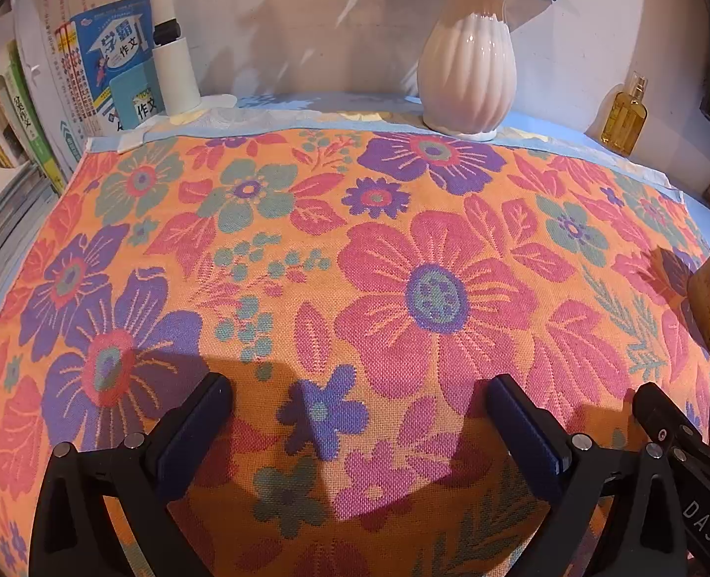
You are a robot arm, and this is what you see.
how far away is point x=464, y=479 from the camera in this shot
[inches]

Looks like 3.4 inches.

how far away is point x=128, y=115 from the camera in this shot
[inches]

Looks like 10.3 inches.

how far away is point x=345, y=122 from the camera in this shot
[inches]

Looks like 9.5 inches.

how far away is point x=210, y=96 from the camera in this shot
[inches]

Looks like 12.0 inches.

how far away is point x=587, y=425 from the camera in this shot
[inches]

Looks like 3.6 inches.

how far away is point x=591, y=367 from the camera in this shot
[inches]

Looks like 4.2 inches.

